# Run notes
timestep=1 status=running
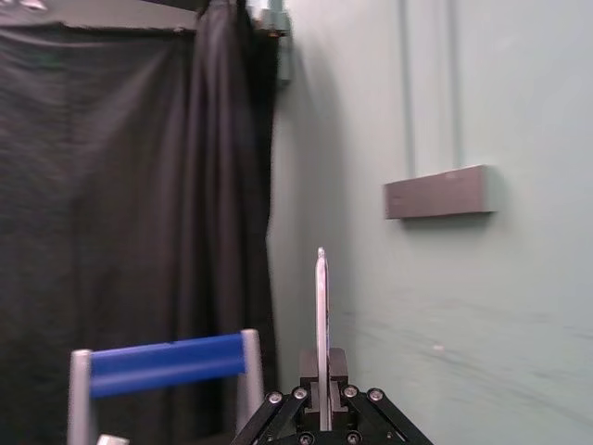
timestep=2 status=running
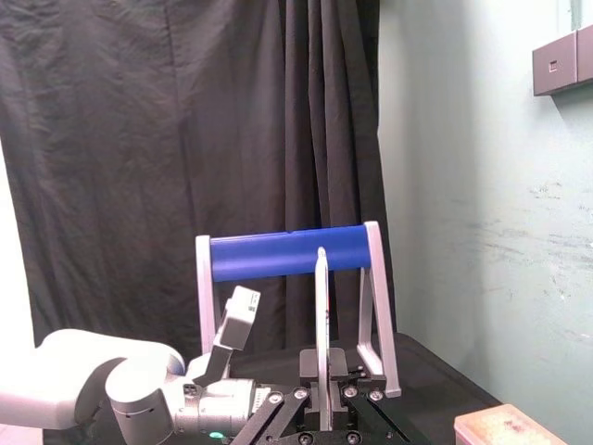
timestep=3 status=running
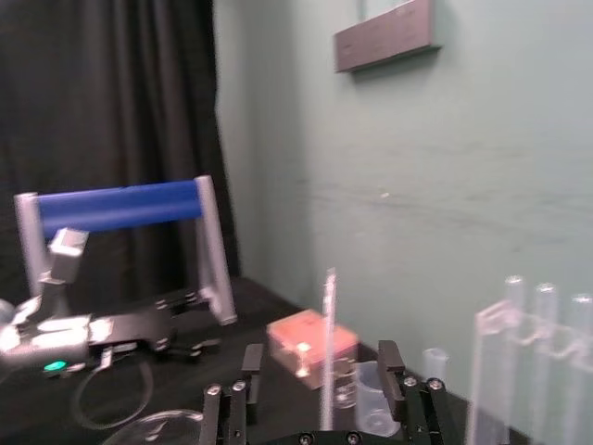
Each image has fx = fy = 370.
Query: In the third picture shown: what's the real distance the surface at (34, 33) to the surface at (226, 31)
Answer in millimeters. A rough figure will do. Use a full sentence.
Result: The actual distance between the surface at (34, 33) and the surface at (226, 31) is close to 604 millimeters.
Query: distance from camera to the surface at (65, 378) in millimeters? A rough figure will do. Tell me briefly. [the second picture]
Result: The scene depth at the surface at (65, 378) is 380 millimeters.
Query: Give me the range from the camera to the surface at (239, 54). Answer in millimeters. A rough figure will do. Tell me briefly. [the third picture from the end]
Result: The depth of the surface at (239, 54) is 1113 millimeters.
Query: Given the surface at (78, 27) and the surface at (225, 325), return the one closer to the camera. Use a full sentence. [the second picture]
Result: Between the surface at (78, 27) and the surface at (225, 325), the one that comes first in depth is the surface at (225, 325).
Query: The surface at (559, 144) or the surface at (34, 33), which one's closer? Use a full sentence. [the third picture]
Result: Of the surface at (34, 33) and the surface at (559, 144), the camera is closer to the surface at (559, 144).
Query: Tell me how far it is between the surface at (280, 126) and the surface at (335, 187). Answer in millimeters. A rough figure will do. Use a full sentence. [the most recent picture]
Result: The distance of the surface at (280, 126) from the surface at (335, 187) is about 319 millimeters.
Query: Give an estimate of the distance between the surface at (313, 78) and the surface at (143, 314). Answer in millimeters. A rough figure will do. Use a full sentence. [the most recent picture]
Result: As the crow flies, the surface at (313, 78) to the surface at (143, 314) is 782 millimeters.
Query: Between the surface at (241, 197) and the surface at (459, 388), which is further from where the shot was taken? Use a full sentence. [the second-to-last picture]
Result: As for the surface at (459, 388) and the surface at (241, 197), the farther away is the surface at (241, 197).
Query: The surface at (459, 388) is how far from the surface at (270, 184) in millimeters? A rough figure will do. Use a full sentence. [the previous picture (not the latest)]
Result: The straight-line distance between the surface at (270, 184) and the surface at (459, 388) is 812 millimeters.
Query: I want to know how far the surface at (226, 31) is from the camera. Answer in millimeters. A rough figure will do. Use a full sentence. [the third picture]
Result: The distance between the lens and the surface at (226, 31) is 1353 millimeters.
